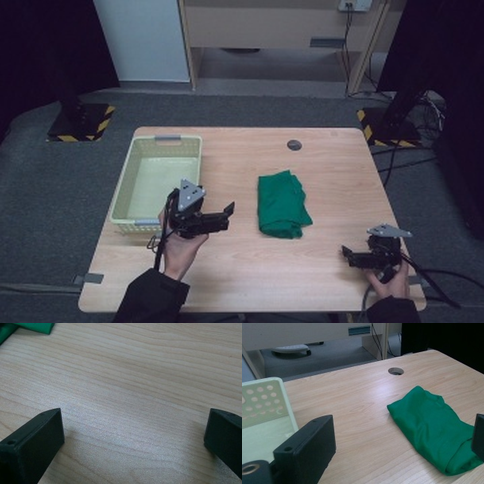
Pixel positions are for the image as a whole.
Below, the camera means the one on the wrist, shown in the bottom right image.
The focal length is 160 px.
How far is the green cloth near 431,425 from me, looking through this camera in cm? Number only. 31.5
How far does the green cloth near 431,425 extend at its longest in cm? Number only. 18.4
